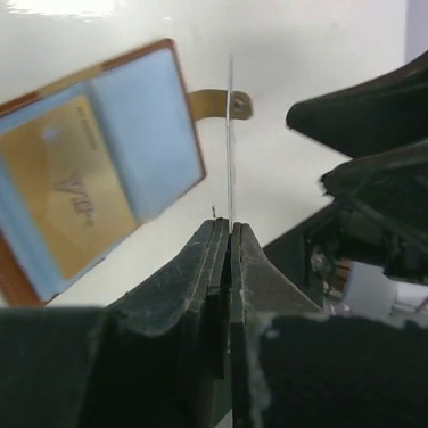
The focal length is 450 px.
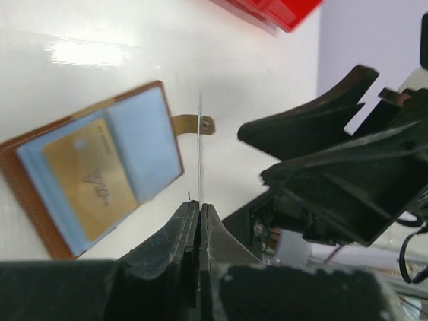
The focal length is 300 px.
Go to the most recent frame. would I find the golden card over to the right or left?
left

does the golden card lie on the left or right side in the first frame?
left

